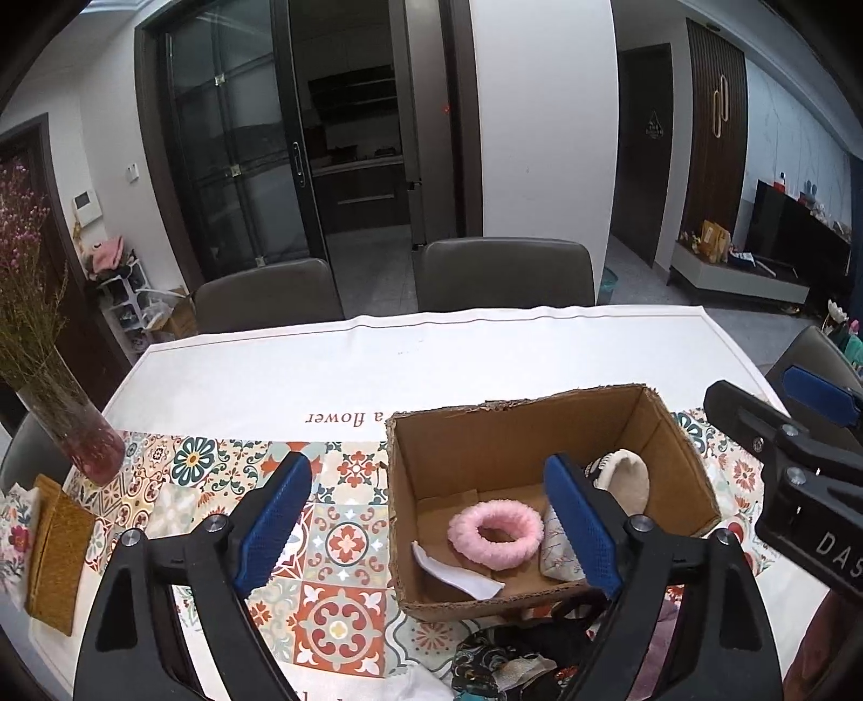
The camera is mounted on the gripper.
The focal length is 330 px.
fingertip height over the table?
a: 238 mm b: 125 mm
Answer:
a
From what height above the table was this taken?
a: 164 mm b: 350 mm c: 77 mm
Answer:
b
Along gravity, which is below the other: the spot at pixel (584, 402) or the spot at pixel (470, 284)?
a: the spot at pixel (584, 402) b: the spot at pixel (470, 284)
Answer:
b
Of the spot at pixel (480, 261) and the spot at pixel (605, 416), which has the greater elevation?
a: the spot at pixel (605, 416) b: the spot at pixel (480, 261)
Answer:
a
